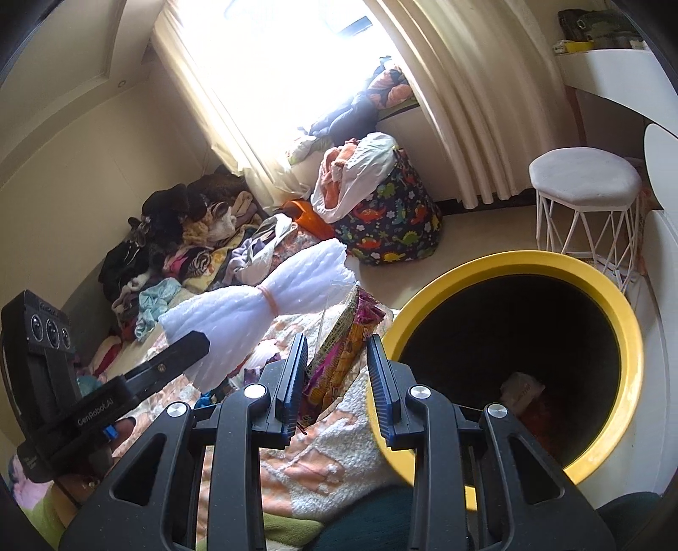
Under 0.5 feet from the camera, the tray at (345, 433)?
not in frame
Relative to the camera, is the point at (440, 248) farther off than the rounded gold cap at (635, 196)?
no rounded gold cap in view
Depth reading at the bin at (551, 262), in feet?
around 0.7 feet
